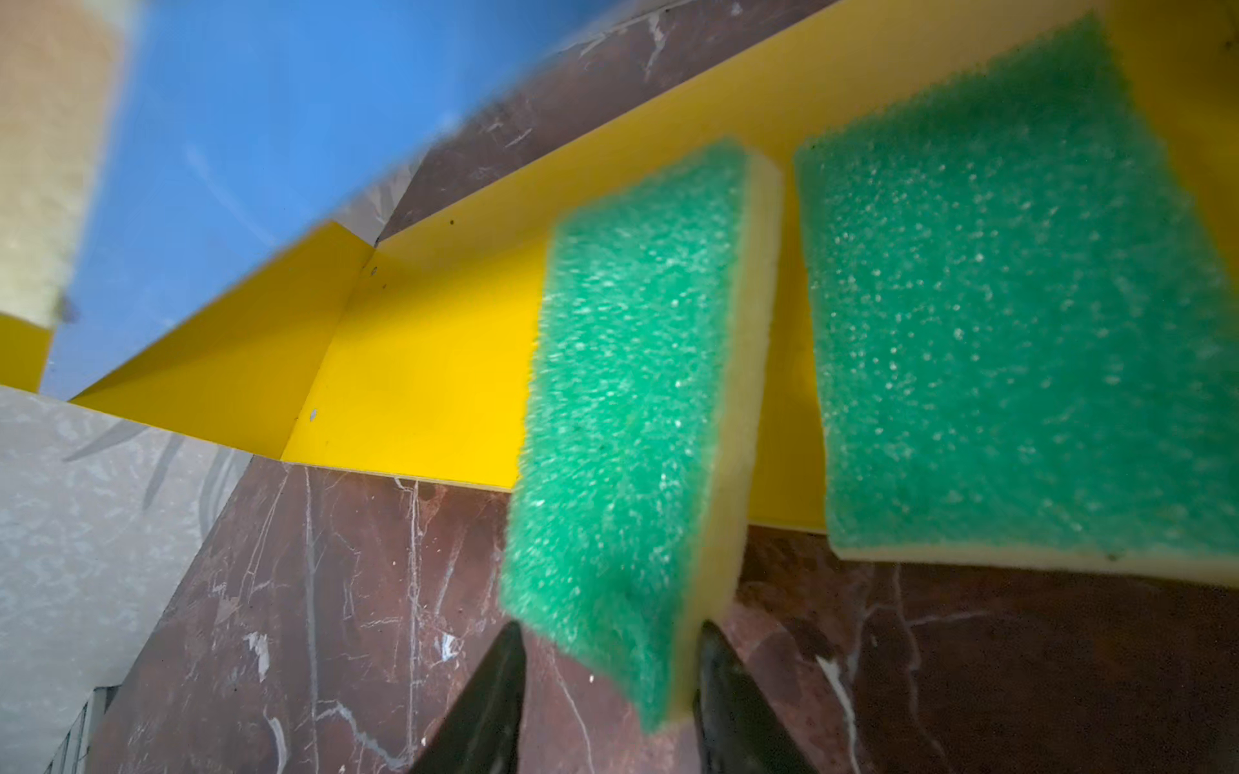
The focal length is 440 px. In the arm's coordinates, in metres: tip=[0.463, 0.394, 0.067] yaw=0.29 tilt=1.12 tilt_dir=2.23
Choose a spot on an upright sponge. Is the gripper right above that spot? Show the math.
Upright sponge: at (637, 429)
Spot straight below the gripper: (703, 646)
Gap right in the picture ~ 0.006 m (measured in the arm's xy plane; from this camera angle, the point appears left of the landing spot)
Gap up in the picture ~ 0.048 m
Picture right, in the arm's axes = (cos(yaw), sin(yaw)) = (cos(0.29), sin(0.29)) = (0.958, 0.286)
Picture up, in the arm's axes = (-sin(yaw), cos(yaw)) = (-0.286, 0.958)
Move = gap right * picture right + gap up * picture up = 0.006 * (0.958, 0.286) + 0.048 * (-0.286, 0.958) = (-0.008, 0.048) m
New position = tip + move = (0.463, 0.394) + (-0.008, 0.048) = (0.455, 0.442) m
Length of the move = sqrt((-0.008)**2 + 0.048**2) = 0.049 m
Lined up (within 0.02 m)? 0.049 >= 0.02, so no
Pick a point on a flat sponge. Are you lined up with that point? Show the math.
Flat sponge: at (1005, 302)
Spot straight below the gripper: (703, 646)
Gap right in the picture ~ 0.091 m
Gap up in the picture ~ 0.057 m
Picture right, in the arm's axes = (cos(yaw), sin(yaw)) = (cos(0.29), sin(0.29)) = (0.958, 0.286)
Picture up, in the arm's axes = (-sin(yaw), cos(yaw)) = (-0.286, 0.958)
Move = gap right * picture right + gap up * picture up = 0.091 * (0.958, 0.286) + 0.057 * (-0.286, 0.958) = (0.071, 0.081) m
New position = tip + move = (0.463, 0.394) + (0.071, 0.081) = (0.534, 0.475) m
Length of the move = sqrt(0.071**2 + 0.081**2) = 0.108 m
Lined up (within 0.02 m)? 0.108 >= 0.02, so no
